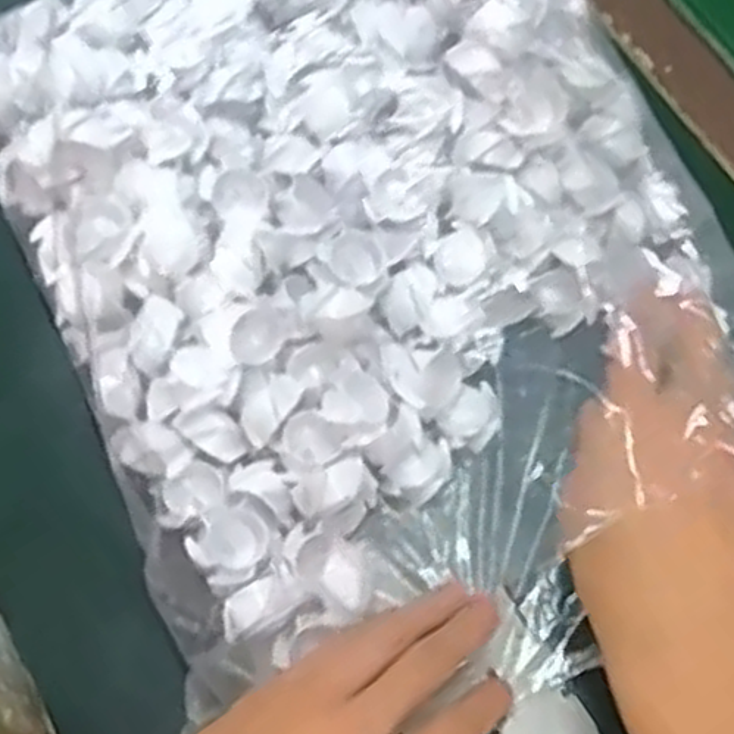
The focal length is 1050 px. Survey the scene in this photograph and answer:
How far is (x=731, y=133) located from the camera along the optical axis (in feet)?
1.766

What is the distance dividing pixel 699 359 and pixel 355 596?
184 millimetres

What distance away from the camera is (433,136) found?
0.476 meters

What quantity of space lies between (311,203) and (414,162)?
0.164 feet

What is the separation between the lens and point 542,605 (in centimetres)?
43.2

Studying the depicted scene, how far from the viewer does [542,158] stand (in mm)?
479

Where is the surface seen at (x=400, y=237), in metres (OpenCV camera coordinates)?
(0.016, -0.057, 0.464)

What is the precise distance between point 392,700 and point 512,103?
264 millimetres

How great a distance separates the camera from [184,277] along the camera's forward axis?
0.464 meters

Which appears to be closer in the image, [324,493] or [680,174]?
[324,493]

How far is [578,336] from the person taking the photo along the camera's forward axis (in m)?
0.480

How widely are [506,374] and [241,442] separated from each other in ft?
0.402

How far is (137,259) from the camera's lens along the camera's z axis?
472 mm

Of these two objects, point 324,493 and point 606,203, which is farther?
point 606,203

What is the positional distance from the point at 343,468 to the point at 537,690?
118 mm

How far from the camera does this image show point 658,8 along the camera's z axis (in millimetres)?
601

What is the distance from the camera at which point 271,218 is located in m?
0.475

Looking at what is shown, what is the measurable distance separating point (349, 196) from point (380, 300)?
52 mm

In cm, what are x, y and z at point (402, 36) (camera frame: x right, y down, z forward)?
(1.7, -15.2, 48.4)

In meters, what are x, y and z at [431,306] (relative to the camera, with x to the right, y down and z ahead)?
(0.030, -0.027, 0.465)
